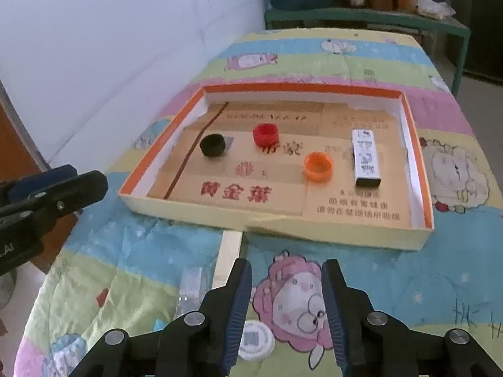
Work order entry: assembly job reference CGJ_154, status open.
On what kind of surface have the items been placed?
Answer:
A colourful striped cloth with cartoon animals
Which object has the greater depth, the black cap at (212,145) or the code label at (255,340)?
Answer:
The black cap.
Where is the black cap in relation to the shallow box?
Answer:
The black cap is inside the shallow box.
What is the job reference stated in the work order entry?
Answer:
CGJ_154
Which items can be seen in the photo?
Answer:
Bottle caps, a shallow box, a small white object and gripper fingers
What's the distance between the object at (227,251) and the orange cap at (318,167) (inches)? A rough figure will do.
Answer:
Around 5 in.
